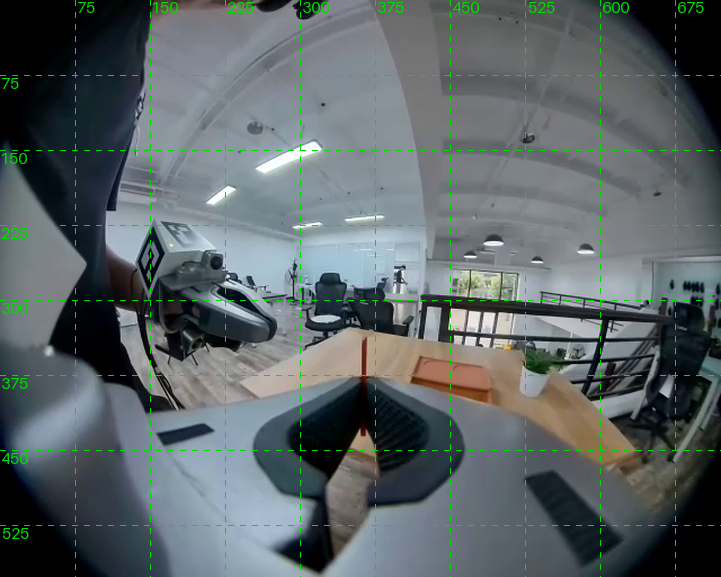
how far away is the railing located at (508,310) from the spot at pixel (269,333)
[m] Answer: 1.31 metres
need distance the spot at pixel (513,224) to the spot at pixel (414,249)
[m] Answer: 3.79 metres
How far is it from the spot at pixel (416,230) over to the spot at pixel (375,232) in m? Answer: 1.41 metres
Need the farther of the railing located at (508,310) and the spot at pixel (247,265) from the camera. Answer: The spot at pixel (247,265)
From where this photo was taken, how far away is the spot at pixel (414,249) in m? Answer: 5.56 metres
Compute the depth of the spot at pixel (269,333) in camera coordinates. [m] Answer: 0.16 metres
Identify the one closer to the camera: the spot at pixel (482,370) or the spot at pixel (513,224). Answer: The spot at pixel (482,370)
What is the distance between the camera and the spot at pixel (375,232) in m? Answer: 5.78 metres
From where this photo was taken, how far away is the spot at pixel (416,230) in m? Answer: 5.49 metres
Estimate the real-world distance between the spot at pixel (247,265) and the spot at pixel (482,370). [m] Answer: 6.25 metres
